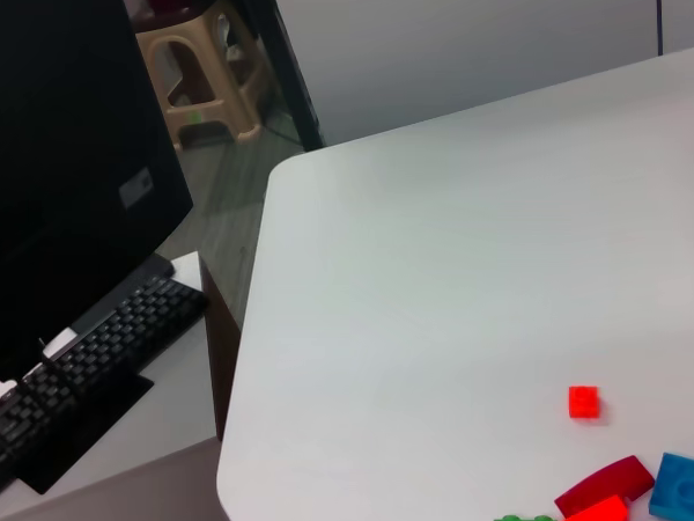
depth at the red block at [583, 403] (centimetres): 39.0
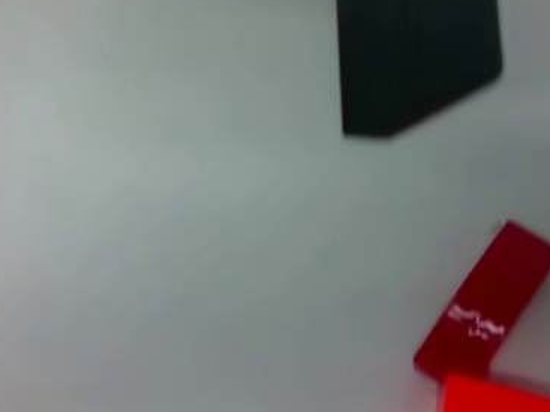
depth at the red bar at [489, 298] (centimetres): 22.7
